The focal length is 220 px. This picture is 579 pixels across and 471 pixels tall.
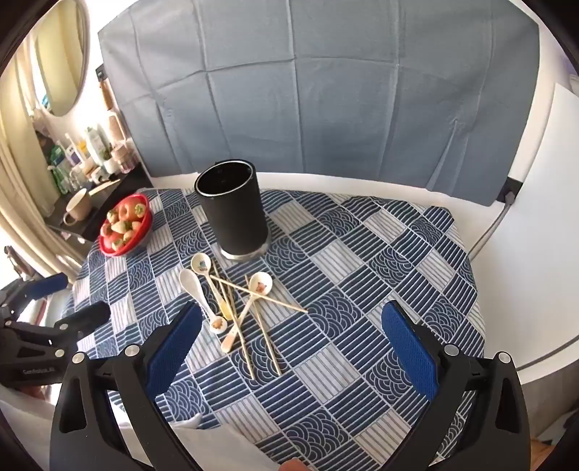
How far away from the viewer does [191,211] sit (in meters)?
0.537

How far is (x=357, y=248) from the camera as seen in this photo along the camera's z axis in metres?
0.427

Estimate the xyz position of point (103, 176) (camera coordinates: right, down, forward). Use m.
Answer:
(-0.696, -0.244, 0.598)

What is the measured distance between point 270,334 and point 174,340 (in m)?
0.283

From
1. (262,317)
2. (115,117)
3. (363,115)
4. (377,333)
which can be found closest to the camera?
(377,333)

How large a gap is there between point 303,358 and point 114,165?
0.837 meters

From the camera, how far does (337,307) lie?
1.169 ft

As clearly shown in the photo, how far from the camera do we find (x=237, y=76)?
385 mm

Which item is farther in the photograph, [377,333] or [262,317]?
[262,317]

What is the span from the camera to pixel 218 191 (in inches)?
15.54

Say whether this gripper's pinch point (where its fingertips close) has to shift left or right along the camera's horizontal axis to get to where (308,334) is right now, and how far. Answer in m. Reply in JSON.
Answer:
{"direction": "right", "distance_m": 0.030}

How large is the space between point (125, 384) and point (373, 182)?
0.597m

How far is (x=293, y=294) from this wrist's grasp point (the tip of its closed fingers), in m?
0.255

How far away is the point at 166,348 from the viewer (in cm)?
6.9

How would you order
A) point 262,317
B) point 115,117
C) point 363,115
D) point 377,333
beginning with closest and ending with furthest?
point 377,333
point 262,317
point 363,115
point 115,117

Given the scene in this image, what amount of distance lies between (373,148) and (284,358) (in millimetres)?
472

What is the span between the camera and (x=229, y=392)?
0.276 metres

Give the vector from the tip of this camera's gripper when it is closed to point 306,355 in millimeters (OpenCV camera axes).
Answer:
(26, 139, 180)

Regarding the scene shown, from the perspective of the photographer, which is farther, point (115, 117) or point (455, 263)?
point (115, 117)

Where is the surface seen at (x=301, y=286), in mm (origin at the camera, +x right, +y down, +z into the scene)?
(23, 80, 386)

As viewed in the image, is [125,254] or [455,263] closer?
[455,263]

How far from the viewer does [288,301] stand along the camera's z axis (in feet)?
1.213

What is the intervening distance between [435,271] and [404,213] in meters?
0.154

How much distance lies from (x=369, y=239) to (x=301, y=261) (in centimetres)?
14.9

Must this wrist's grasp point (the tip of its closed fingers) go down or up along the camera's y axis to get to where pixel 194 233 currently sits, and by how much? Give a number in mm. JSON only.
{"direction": "up", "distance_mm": 54}

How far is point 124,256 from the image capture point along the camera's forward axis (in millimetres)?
455

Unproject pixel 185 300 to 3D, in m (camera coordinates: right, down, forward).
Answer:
(-0.194, 0.111, 0.379)
